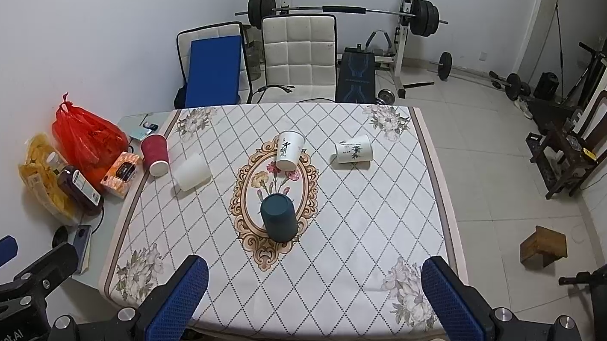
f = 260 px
Does a tool sliding straight from the red cup at (155, 154) to the dark teal cup at (278, 216) move toward the image's right edge?
[A] no [B] yes
B
Suppose you trimmed away the right half of the picture. Would most of the plain white cup at (192, 171) remain?
[A] no [B] yes
B
Which side of the image centre has room free of the red cup at (155, 154), right or left?
[A] left [B] right
B
Taking the top-left corner as the origin, which would have the minimum y pixel coordinate, the dark teal cup at (278, 216) or the red cup at (155, 154)?
[A] the red cup [B] the dark teal cup
A
In a coordinate system for this image where y increases upward, would the dark teal cup at (278, 216) get a lower y value than the red cup at (155, 154)?
[A] no [B] yes
B
